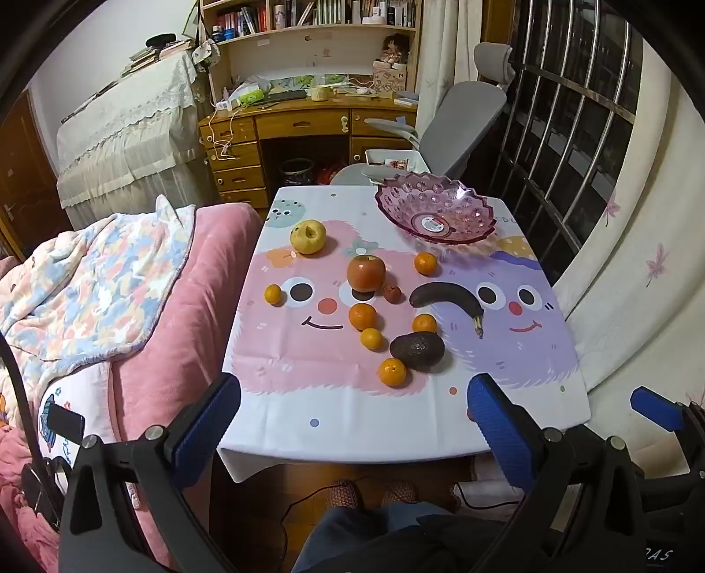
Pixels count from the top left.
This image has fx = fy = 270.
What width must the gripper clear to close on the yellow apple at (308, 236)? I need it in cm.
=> 7.2 centimeters
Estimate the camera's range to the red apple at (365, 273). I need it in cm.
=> 45.1 centimeters
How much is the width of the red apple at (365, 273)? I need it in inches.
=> 2.5 inches
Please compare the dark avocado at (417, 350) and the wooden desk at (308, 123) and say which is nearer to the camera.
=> the dark avocado
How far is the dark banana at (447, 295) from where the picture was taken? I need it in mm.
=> 464 millimeters
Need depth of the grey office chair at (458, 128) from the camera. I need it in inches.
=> 29.0 inches
